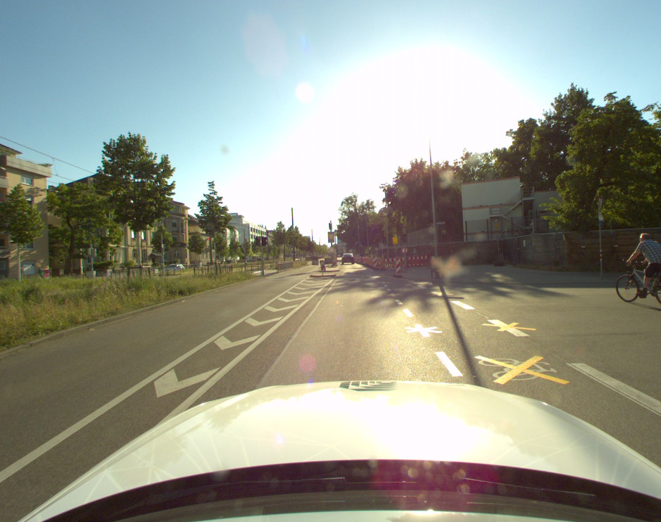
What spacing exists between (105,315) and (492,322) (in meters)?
9.50

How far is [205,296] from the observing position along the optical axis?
14.5 meters

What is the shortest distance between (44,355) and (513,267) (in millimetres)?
24262

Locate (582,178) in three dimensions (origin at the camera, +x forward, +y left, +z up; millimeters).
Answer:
(18082, -14121, 4537)

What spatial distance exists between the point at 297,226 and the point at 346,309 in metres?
55.5

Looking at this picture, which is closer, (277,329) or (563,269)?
(277,329)

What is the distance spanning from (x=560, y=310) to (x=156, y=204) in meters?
14.5

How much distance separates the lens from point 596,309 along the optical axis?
7844mm

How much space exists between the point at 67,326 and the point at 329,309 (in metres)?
5.88

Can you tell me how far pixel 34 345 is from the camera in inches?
270

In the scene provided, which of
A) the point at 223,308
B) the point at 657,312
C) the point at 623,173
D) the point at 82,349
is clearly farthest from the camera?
the point at 623,173

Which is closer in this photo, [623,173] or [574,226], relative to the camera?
[623,173]

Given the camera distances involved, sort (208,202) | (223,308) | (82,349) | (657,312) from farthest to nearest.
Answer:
(208,202) > (223,308) > (657,312) > (82,349)

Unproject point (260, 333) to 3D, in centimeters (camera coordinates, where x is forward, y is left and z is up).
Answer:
(714, 134, -141)

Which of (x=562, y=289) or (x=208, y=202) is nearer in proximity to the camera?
(x=562, y=289)

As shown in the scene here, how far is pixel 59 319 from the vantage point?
8.64 metres

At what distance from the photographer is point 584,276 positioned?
15864mm

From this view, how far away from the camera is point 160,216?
1471 cm

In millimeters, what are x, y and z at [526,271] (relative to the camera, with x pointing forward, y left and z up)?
(19975, -11840, -607)

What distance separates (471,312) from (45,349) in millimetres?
8557

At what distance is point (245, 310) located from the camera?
1052cm

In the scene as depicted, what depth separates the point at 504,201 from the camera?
3549 cm

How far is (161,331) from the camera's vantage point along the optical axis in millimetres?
7908
